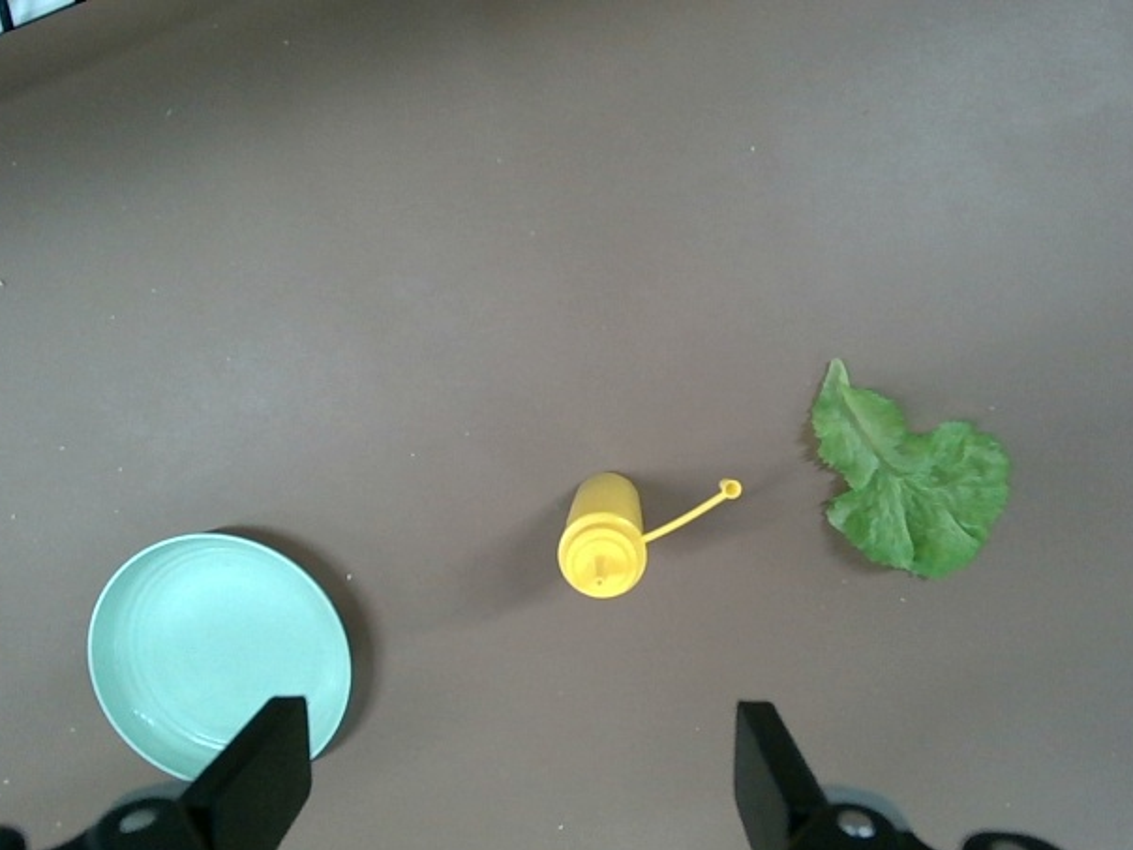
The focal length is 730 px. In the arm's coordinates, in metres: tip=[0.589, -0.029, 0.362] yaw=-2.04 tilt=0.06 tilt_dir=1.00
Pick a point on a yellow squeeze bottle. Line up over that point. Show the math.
Yellow squeeze bottle: at (603, 545)
Spot straight below the gripper: (579, 510)
Offset right in the image ≈ 0.013 m
Offset up in the image ≈ -0.011 m
Image right, in the arm's axes = (cos(yaw), sin(yaw)) = (cos(-2.04), sin(-2.04)) = (-0.452, -0.892)
Image up, in the arm's axes = (-sin(yaw), cos(yaw)) = (0.892, -0.452)
Move = offset right · image right + offset up · image up = 0.013 · (-0.452, -0.892) + (-0.011) · (0.892, -0.452) = (-0.016, -0.007) m
New position = tip + move = (0.589, -0.029) + (-0.016, -0.007) = (0.573, -0.036) m
Length of the move = √((-0.016)² + (-0.007)²) = 0.017 m
Lined up to begin with (within 0.02 m)? 0.017 < 0.02, so yes
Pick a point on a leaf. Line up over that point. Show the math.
Leaf: at (920, 507)
Spot straight below the gripper: (579, 510)
Offset right in the image ≈ 0.234 m
Offset up in the image ≈ -0.020 m
Image right, in the arm's axes = (cos(yaw), sin(yaw)) = (cos(-2.04), sin(-2.04)) = (-0.452, -0.892)
Image up, in the arm's axes = (-sin(yaw), cos(yaw)) = (0.892, -0.452)
Move = offset right · image right + offset up · image up = 0.234 · (-0.452, -0.892) + (-0.020) · (0.892, -0.452) = (-0.124, -0.200) m
New position = tip + move = (0.589, -0.029) + (-0.124, -0.200) = (0.465, -0.229) m
Length of the move = √((-0.124)² + (-0.200)²) = 0.235 m
Lined up to begin with (within 0.02 m)? 0.235 ≥ 0.02, so no
